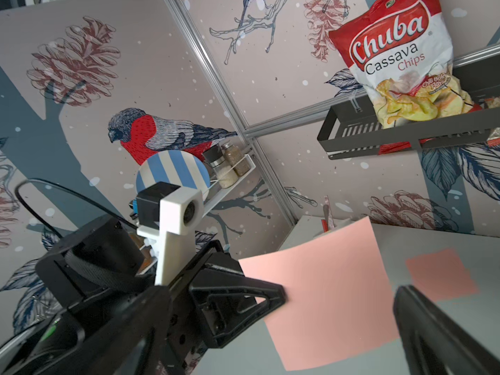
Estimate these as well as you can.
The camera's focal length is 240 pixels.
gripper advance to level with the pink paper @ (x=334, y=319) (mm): 58
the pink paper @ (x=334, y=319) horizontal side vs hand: right
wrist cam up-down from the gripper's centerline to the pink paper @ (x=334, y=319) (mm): down 108
